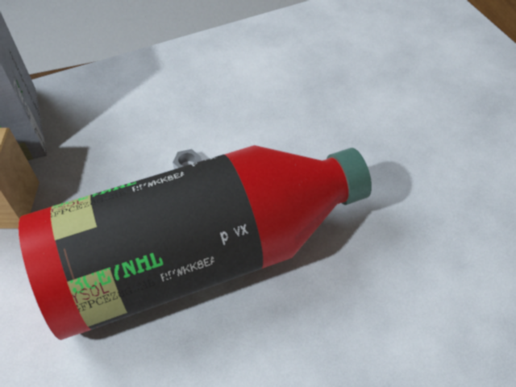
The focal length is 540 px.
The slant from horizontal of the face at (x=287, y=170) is 30°.
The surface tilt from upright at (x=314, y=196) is 39°.
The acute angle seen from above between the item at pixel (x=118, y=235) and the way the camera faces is 69°.
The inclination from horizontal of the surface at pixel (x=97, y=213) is 6°.
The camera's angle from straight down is 36°.
